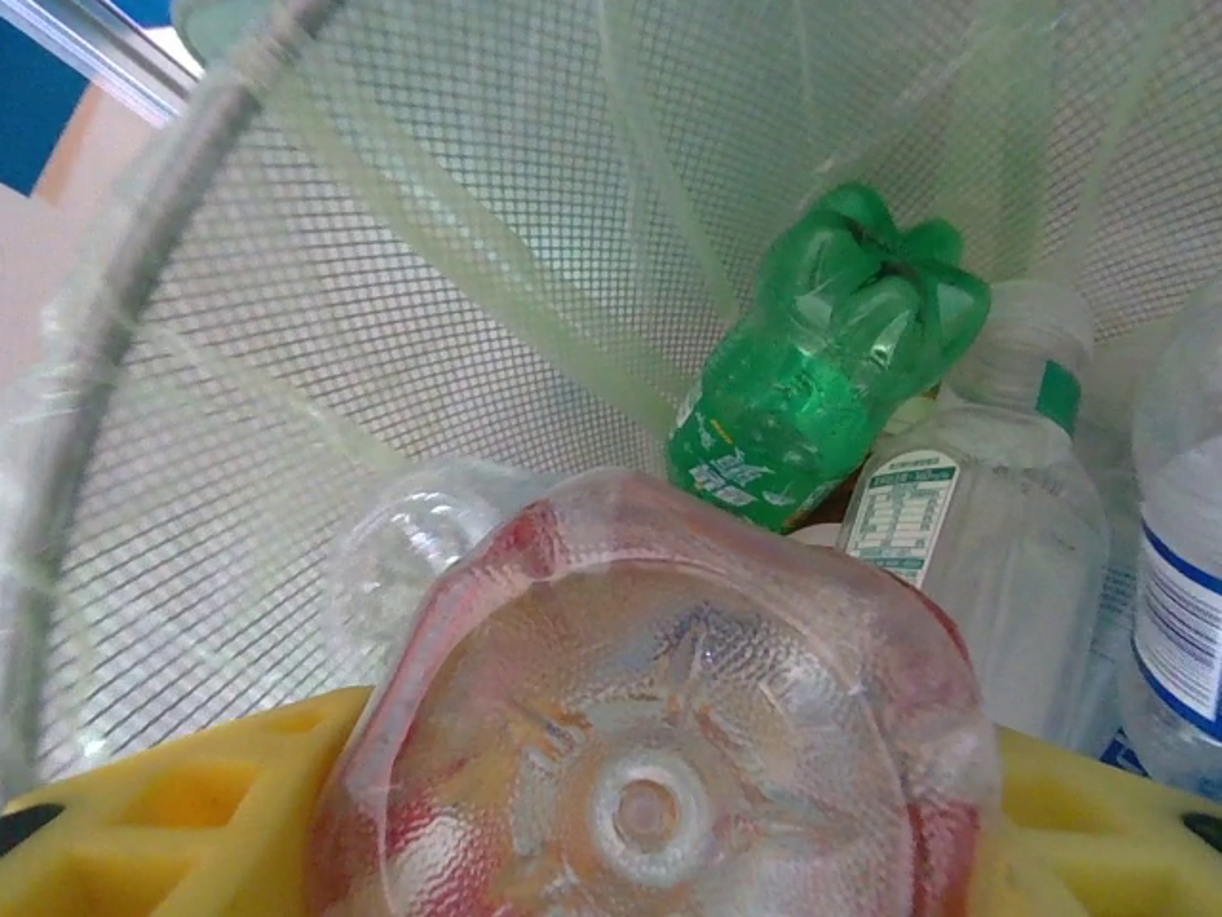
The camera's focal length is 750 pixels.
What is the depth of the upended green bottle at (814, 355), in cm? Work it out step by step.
Actual size ≈ 5.1 cm
Opposite edges: (752, 298), (886, 420)
Apparent size = √((886 - 752)² + (420 - 298)²) = 181 px
Distance = focal length × actual size / apparent size = 750 × 5.1 / 181 = 21.1 cm
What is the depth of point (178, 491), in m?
0.144
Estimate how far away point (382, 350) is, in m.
0.180
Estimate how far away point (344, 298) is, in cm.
17.0
